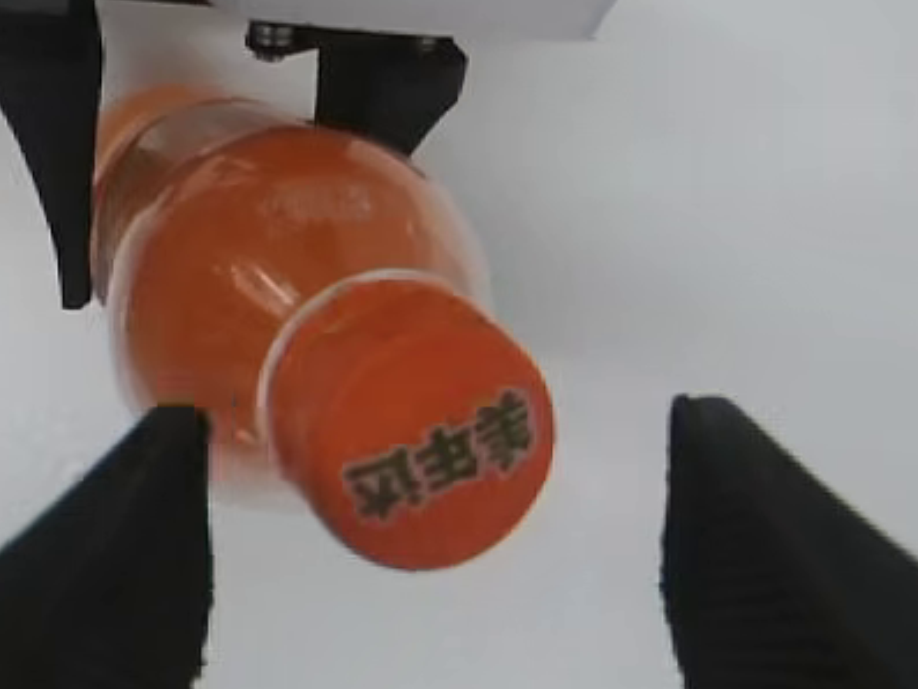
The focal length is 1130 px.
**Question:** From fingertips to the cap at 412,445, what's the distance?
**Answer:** 0.7 centimeters.

